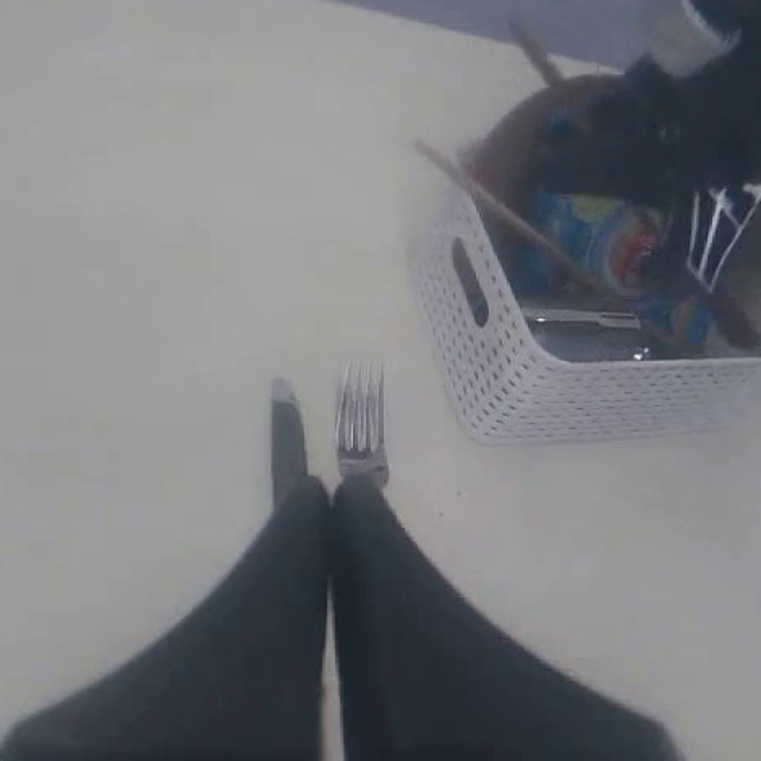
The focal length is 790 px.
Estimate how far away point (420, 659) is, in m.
0.07
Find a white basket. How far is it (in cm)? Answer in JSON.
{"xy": [514, 392], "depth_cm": 36.9}
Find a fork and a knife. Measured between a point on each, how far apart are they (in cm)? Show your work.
Fork: at (360, 441), depth ≈ 40.5 cm
Knife: at (287, 428), depth ≈ 39.6 cm
Gap in the image plane ≈ 3.7 cm
Depth gap = 40.5 - 39.6 = 0.9 cm
Distance = √(gap in the image plane² + depth gap²) = √(3.7² + 0.9²) = 3.8 cm
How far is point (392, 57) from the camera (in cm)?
62.4
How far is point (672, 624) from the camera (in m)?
0.41
